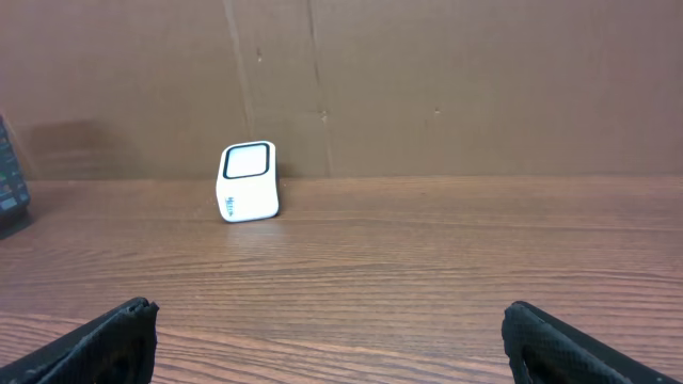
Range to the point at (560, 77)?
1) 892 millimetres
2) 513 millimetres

2)

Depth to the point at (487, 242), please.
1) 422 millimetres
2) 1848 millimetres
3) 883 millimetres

1)

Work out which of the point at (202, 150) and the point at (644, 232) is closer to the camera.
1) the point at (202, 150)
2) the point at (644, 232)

2)

